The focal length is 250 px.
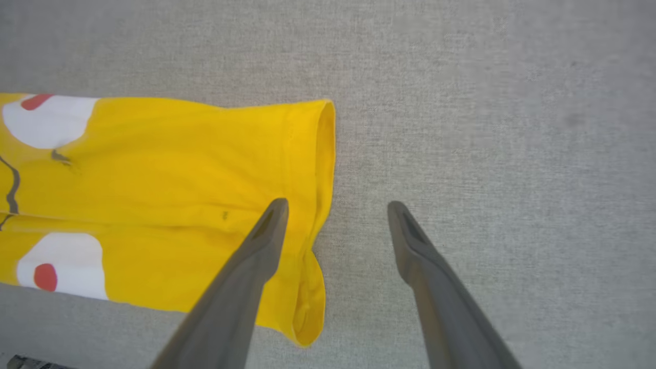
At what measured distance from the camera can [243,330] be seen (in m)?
0.07

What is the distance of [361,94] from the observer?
149 millimetres

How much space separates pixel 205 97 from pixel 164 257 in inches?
3.98

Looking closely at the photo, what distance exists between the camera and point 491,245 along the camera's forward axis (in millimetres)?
143

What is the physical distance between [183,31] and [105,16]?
0.219 feet

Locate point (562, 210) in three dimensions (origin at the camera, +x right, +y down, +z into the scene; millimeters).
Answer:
(133, 16, 141)

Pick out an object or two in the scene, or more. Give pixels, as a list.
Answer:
- hem (318, 169)

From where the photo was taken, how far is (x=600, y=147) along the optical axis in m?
0.14

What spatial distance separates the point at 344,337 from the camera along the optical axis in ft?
0.50

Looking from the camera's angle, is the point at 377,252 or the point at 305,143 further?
the point at 377,252

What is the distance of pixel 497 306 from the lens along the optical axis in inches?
5.65

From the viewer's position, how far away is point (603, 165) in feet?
0.46

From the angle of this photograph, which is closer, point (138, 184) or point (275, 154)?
point (275, 154)

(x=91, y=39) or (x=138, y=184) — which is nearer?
(x=138, y=184)

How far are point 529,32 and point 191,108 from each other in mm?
201

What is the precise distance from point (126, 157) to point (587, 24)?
28.5 cm

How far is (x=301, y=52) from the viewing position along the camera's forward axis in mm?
153

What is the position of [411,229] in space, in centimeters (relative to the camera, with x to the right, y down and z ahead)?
(2.9, 1.6, 8.9)
